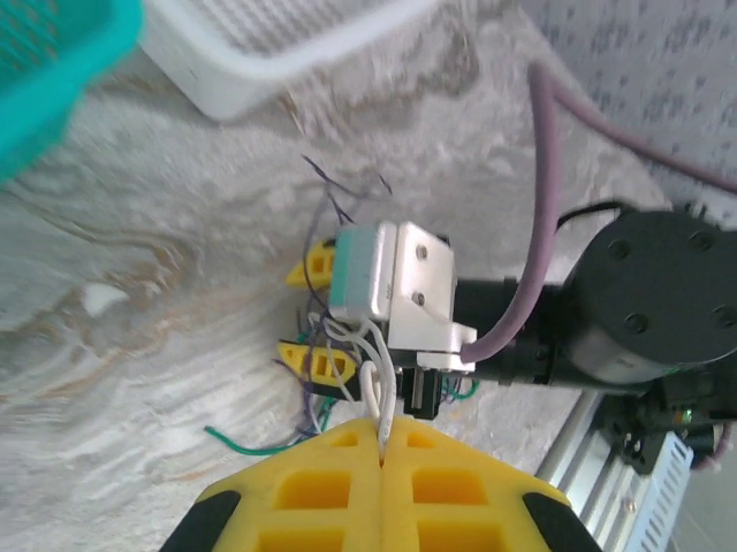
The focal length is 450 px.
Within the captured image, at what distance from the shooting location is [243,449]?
26.3 cm

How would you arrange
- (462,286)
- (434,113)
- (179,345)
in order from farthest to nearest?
(434,113) > (179,345) > (462,286)

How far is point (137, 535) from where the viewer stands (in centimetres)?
22.8

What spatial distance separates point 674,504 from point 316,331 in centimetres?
38.1

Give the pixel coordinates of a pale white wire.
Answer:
(374, 385)

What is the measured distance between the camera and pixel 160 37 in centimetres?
27.1

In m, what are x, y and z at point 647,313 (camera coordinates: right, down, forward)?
(0.093, 0.012, 0.152)

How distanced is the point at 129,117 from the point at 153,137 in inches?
0.76

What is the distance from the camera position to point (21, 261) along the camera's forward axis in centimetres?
24.3

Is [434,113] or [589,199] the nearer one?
[434,113]

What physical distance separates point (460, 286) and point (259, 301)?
0.133m

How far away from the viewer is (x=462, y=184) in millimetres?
416

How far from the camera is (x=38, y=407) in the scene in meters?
0.227

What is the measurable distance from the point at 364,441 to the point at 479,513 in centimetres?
2.6

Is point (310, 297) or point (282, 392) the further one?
point (310, 297)

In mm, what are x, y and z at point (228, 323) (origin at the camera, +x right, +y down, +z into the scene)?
(-91, 30, 283)

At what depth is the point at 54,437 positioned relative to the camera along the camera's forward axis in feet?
0.741

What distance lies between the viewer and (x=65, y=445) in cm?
22.7
